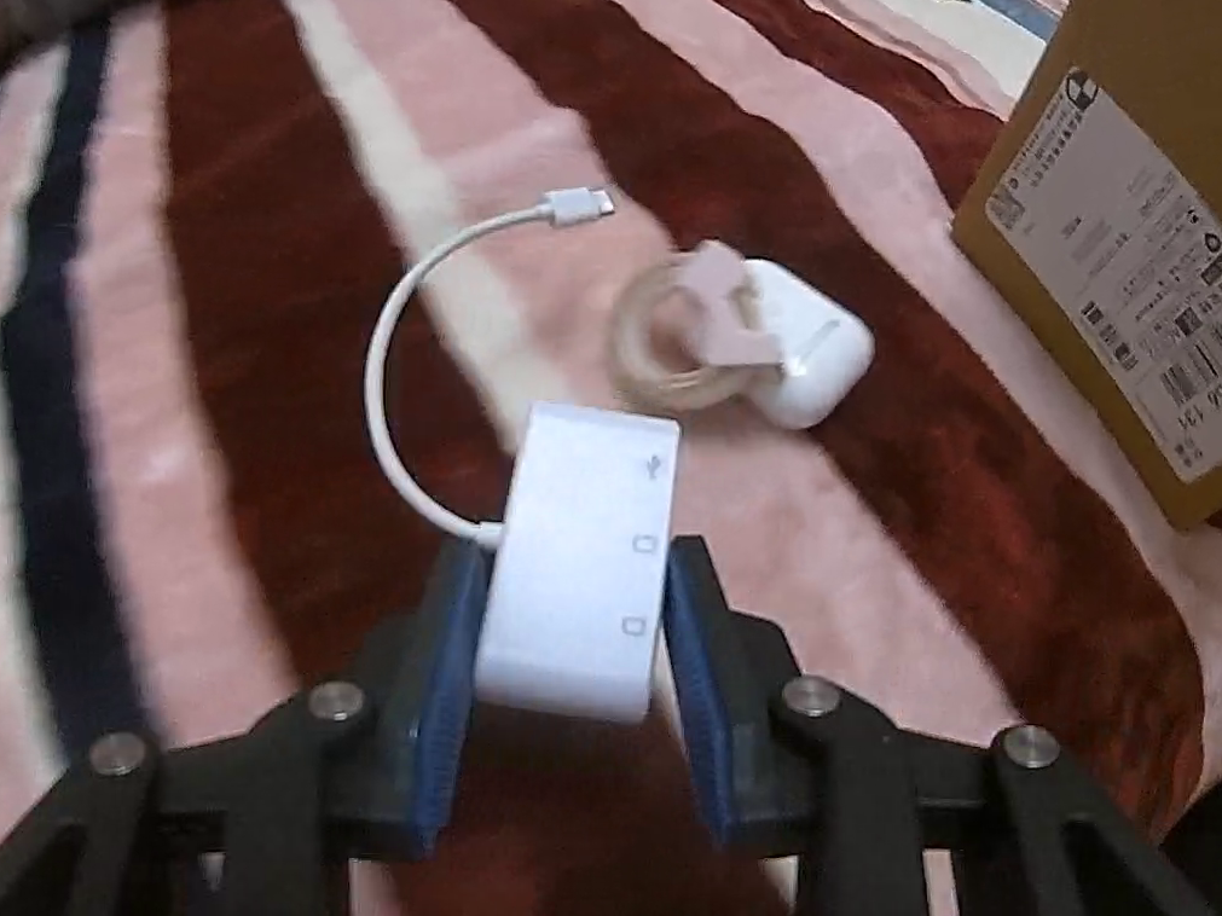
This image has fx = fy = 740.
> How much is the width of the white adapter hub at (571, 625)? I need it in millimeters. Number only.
27
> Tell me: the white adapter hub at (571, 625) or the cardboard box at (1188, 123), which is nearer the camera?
white adapter hub
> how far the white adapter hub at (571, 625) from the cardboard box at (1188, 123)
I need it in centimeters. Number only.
21.4
